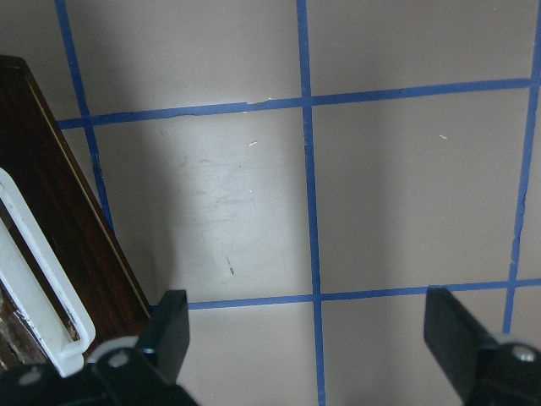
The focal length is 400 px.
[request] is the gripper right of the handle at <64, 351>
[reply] yes
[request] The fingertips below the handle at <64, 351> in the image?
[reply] No.
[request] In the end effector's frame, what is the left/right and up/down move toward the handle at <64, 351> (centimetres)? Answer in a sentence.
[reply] The in-plane displacement from the gripper axis to the handle at <64, 351> amounts to 18.5 cm to the left and 11.2 cm down.
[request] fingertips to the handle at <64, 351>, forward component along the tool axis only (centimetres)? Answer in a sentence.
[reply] Projected onto the approach axis, the distance from the fingertips to the handle at <64, 351> comes to 13.3 cm.
